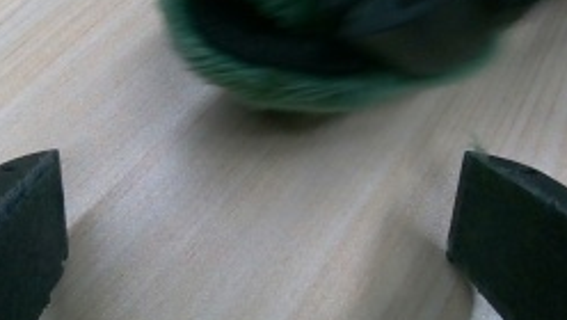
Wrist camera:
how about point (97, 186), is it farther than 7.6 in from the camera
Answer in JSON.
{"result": false}
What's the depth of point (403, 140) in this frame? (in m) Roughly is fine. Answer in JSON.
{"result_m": 0.12}
